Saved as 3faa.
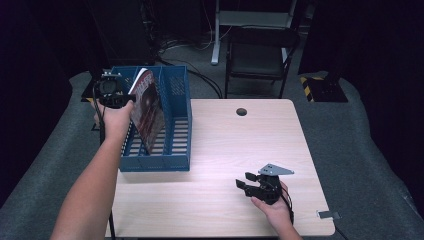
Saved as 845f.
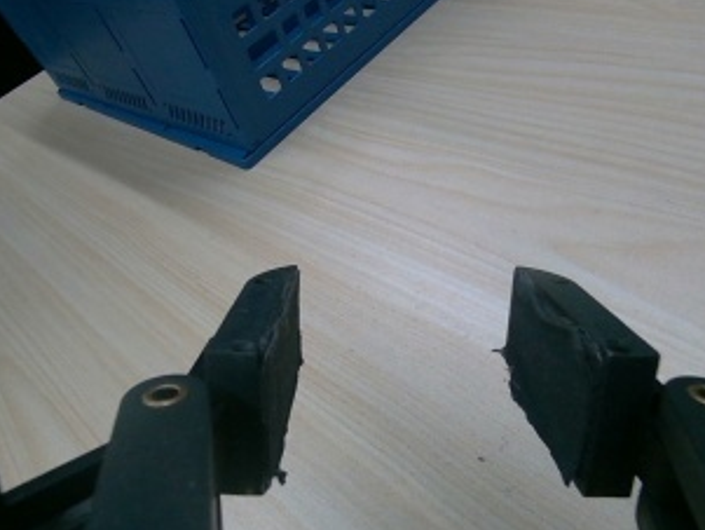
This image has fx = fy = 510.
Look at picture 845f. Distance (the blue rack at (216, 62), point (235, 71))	0.011 metres
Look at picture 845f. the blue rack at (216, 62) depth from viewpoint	0.249 metres
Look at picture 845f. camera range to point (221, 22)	0.243 metres
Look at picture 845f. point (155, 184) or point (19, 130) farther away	Point (19, 130)
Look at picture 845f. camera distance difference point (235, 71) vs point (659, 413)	0.191 metres
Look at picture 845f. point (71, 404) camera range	0.209 metres
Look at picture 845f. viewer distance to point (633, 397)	0.069 metres
